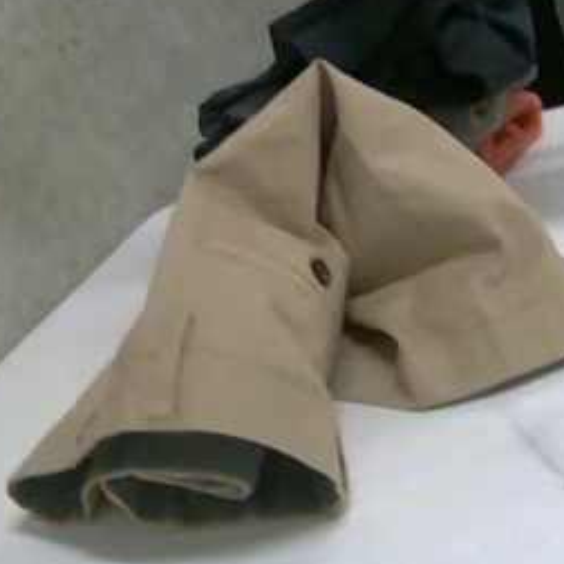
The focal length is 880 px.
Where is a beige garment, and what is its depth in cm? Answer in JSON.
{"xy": [350, 260], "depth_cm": 51.4}
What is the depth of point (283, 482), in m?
0.456
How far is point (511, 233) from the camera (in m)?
0.482
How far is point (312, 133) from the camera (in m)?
0.508
